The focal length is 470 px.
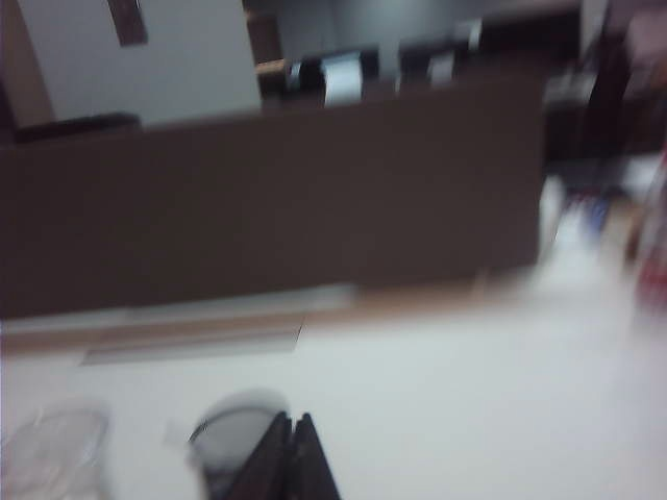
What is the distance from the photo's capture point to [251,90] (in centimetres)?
206.5

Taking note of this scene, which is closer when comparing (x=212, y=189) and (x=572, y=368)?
(x=572, y=368)

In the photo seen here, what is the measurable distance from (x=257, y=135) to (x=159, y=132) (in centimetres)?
16.5

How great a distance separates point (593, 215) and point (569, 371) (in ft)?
1.702

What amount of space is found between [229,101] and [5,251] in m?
1.339

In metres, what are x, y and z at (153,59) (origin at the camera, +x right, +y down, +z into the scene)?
(-0.761, -0.773, 1.952)

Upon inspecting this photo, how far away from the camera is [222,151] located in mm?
791

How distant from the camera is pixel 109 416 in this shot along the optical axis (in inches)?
25.53

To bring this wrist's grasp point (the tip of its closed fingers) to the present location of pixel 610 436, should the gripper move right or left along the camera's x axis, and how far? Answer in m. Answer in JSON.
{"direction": "right", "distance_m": 0.304}

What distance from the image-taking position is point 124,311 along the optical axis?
97.7 cm

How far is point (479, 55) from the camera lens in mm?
3008

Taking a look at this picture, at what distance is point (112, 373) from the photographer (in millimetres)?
757

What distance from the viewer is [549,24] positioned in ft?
9.374

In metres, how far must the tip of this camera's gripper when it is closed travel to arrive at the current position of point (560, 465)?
0.497

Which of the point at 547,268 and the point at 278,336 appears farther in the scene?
the point at 547,268

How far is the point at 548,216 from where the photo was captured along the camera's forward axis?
0.935m

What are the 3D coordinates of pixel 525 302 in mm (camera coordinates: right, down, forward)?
(319, 93, 813)

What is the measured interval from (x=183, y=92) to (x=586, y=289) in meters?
1.767

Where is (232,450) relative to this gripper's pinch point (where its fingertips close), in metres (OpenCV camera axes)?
(-0.089, 0.150, 0.344)

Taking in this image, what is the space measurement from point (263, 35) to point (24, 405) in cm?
445.9

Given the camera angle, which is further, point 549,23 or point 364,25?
point 364,25

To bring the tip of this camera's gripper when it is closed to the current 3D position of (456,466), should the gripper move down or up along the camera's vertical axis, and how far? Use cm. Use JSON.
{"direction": "down", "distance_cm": 19.3}

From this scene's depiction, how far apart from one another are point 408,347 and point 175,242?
461 mm

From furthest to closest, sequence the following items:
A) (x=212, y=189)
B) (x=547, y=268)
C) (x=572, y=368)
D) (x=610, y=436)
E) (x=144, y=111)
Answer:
(x=144, y=111) → (x=547, y=268) → (x=212, y=189) → (x=572, y=368) → (x=610, y=436)

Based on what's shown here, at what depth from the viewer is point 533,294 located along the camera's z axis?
0.839m

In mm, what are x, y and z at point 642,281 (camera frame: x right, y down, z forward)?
(462, 51, 725)

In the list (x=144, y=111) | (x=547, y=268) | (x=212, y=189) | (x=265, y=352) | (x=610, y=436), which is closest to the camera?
(x=610, y=436)
